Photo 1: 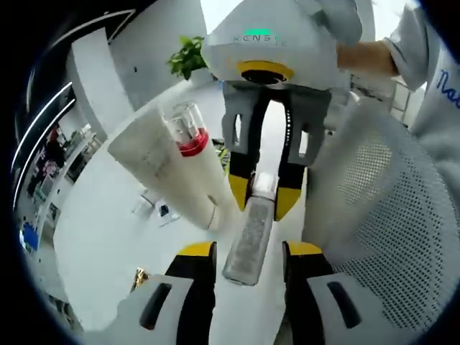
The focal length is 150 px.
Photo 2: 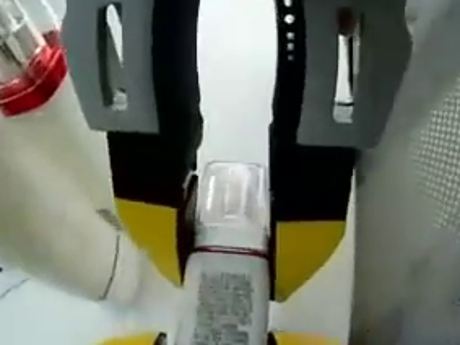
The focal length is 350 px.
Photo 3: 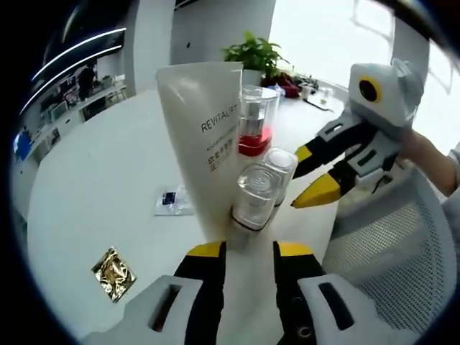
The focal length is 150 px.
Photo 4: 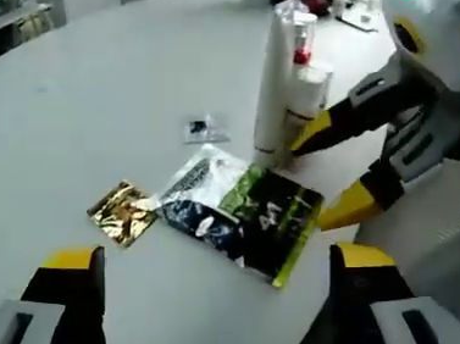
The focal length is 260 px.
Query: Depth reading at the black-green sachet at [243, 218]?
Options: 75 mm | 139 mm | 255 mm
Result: 255 mm
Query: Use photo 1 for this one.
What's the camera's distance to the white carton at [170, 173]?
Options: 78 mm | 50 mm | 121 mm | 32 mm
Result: 121 mm
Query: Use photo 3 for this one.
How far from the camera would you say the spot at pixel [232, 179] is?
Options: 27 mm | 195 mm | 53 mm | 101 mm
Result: 101 mm
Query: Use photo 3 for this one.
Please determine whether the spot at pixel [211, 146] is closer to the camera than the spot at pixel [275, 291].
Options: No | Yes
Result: Yes
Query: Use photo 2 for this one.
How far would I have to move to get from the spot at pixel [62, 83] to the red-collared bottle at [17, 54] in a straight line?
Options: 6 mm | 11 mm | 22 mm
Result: 22 mm
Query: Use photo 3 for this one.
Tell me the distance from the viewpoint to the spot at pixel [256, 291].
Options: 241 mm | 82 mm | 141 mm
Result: 141 mm
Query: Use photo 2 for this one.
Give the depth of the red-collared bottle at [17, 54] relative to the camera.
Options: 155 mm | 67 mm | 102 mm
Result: 102 mm
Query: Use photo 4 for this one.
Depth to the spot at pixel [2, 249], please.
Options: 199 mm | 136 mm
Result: 199 mm
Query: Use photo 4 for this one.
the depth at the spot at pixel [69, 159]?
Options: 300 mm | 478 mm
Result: 300 mm
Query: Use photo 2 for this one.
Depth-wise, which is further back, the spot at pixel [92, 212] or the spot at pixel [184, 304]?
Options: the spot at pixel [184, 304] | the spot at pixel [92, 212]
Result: the spot at pixel [92, 212]
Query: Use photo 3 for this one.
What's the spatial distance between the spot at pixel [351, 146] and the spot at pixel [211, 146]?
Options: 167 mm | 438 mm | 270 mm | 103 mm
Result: 167 mm
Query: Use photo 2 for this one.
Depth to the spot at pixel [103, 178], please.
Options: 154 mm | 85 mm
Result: 154 mm
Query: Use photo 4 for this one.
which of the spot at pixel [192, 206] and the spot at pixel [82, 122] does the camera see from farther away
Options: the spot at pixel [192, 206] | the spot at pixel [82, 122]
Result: the spot at pixel [82, 122]
